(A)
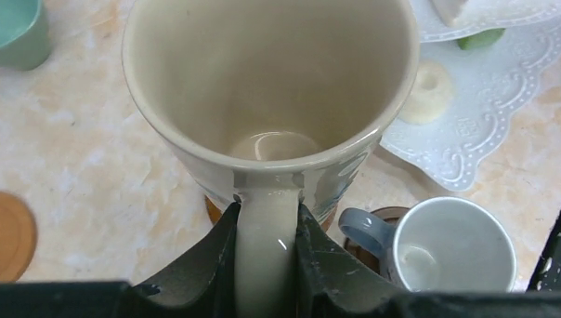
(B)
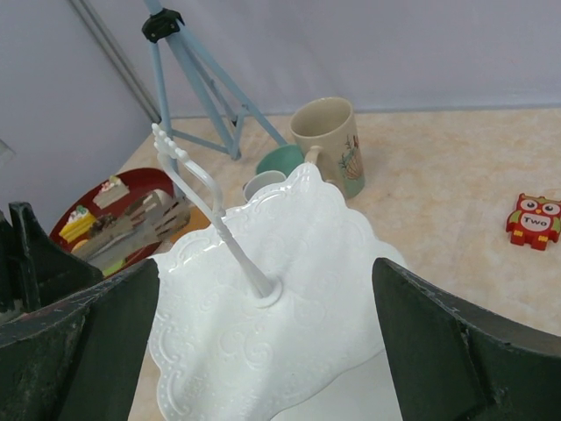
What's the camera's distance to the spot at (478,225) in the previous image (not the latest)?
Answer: Approximately 9.6 inches.
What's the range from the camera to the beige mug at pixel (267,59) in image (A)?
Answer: The depth is 6.9 inches.
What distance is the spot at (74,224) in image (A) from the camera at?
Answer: 12.9 inches or so.
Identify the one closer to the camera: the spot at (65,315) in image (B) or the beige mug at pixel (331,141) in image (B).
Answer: The closer one is the spot at (65,315) in image (B).
